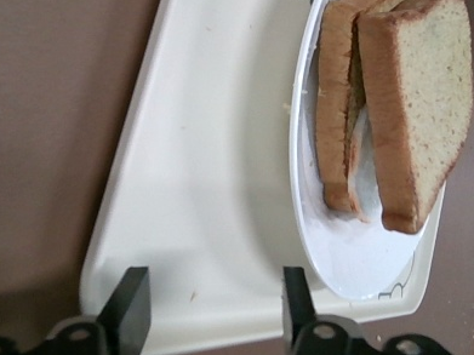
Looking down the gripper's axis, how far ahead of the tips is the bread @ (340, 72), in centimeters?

About 8.0cm

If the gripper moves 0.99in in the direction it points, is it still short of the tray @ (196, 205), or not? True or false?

True

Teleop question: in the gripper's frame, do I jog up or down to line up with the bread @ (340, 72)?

Up

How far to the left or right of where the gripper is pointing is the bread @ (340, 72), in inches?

Right by 2.3in

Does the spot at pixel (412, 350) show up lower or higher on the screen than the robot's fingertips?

Lower

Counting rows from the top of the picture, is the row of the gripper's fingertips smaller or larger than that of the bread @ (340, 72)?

Larger

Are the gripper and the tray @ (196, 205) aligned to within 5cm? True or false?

True

